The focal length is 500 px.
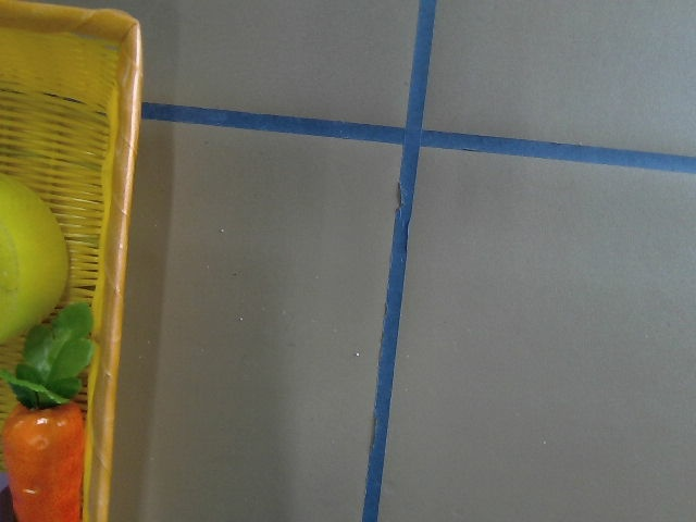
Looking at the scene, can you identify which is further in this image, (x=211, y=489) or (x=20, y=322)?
(x=211, y=489)

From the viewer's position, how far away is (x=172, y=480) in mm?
329

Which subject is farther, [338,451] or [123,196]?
[338,451]

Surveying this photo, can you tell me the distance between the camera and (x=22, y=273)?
27.1cm

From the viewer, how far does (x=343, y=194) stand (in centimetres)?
31.5

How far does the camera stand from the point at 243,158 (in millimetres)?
311

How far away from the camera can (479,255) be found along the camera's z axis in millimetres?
319

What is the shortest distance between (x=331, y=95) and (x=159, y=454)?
0.255m

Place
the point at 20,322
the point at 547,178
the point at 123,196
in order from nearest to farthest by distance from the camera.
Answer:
the point at 123,196 → the point at 20,322 → the point at 547,178

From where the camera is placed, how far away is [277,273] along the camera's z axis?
0.318 m

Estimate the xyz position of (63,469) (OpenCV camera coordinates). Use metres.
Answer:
(-0.165, 0.121, 0.289)

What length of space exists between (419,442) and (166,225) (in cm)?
21.4

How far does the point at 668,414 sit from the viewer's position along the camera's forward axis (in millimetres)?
330

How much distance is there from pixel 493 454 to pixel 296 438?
130mm

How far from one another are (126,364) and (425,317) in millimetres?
194

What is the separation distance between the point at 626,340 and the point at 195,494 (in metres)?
0.299

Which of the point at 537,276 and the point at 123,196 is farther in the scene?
the point at 537,276

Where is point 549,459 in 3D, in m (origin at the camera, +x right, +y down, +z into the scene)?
(0.132, 0.132, 0.332)

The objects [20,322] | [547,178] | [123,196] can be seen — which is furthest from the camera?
[547,178]

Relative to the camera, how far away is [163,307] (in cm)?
31.8

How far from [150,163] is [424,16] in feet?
0.624

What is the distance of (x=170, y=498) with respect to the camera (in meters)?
0.330

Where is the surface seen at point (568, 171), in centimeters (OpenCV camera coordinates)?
(13.7, -5.5, 31.4)
